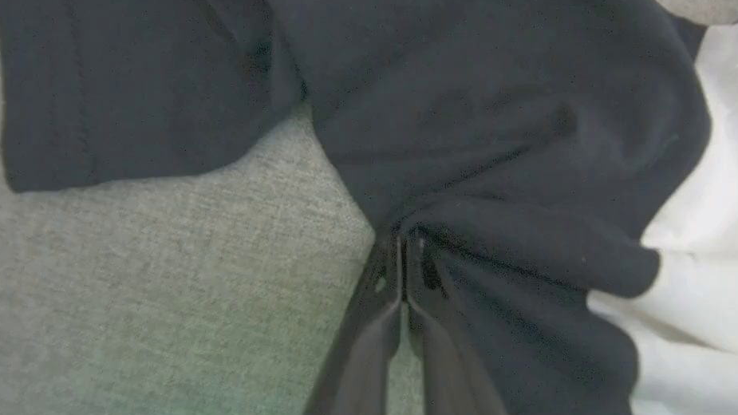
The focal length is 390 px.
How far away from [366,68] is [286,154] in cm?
3.6

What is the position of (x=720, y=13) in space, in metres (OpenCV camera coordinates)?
(0.132, -0.073, 0.139)

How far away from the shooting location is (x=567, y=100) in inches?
4.89

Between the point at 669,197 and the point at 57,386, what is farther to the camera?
the point at 669,197

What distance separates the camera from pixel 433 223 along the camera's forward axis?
116 millimetres

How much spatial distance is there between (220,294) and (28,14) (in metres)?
0.095

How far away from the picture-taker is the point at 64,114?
0.111 m

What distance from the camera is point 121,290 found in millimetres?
108

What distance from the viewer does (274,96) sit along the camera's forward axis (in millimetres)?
119

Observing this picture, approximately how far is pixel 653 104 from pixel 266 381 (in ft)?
0.482

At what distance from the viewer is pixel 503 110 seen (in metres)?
0.123

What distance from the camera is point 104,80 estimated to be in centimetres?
11.4

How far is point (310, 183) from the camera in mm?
120

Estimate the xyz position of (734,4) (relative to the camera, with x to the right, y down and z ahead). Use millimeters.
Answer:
(141, -79, 141)

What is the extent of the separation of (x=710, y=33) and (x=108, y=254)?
213mm

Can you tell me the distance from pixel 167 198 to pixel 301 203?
37 millimetres

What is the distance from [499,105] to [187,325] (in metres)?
0.112

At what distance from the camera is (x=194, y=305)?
4.30 inches

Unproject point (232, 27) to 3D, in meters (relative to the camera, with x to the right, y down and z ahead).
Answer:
(-0.041, -0.054, 0.120)
